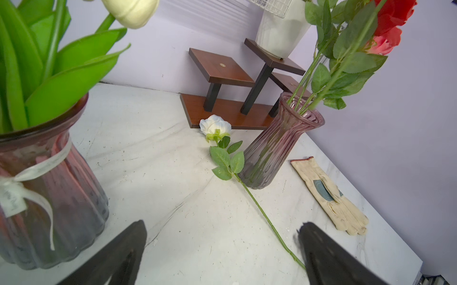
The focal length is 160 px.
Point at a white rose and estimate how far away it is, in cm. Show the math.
Pixel: (214, 125)
Edge pixels: (204, 134), (226, 121)
Size in the image = √((226 - 204)² + (134 - 121)²) = 26 px
Actual size ≈ 7.3 cm
Depth = focal length × actual size / size in the image = 160 × 7.3 / 26 = 44.9 cm
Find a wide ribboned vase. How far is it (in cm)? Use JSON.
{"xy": [49, 197], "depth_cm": 13.8}
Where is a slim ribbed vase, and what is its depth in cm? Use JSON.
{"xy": [276, 147], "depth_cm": 34.0}
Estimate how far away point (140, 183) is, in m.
0.315
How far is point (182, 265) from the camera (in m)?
0.254
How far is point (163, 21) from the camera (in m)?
0.424
